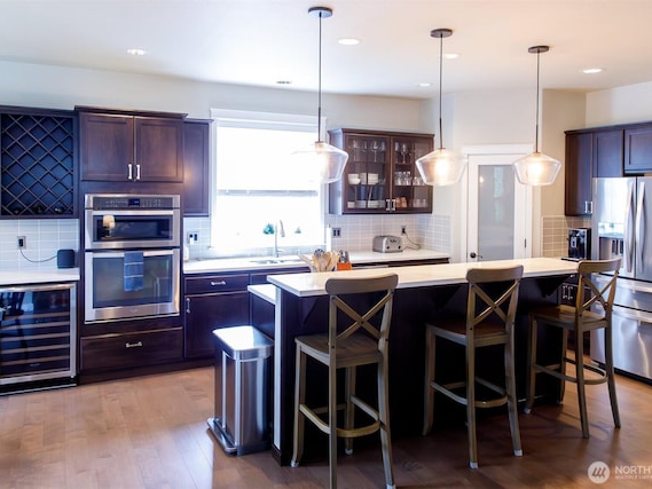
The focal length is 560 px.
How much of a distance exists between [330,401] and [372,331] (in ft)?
1.37

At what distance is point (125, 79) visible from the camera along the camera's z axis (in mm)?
5275

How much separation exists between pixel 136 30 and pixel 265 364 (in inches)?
96.4

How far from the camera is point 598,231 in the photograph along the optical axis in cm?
510

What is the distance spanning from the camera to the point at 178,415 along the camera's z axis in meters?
4.01

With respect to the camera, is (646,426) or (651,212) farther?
(651,212)

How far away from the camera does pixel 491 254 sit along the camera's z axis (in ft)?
20.1

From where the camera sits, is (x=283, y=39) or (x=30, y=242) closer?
(x=283, y=39)

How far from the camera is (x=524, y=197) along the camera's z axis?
19.3 feet

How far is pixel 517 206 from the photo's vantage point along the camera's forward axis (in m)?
5.92

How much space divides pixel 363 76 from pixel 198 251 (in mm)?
2358

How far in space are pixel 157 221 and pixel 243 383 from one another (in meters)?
2.08

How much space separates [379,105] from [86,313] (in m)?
3.87

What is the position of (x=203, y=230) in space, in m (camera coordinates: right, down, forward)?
(-1.24, -0.14, 5.67)

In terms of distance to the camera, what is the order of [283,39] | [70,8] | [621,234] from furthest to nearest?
[621,234]
[283,39]
[70,8]

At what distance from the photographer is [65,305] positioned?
455 cm

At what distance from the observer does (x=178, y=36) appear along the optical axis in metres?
4.02

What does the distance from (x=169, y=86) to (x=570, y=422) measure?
4541 millimetres

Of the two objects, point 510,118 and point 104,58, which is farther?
point 510,118

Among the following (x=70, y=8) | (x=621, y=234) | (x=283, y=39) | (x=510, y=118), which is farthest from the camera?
(x=510, y=118)

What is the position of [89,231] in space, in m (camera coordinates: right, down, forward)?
(-1.93, -0.10, 4.60)

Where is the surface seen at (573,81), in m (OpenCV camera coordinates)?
(2.41, -1.58, 5.46)

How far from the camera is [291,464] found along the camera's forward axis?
3.26m
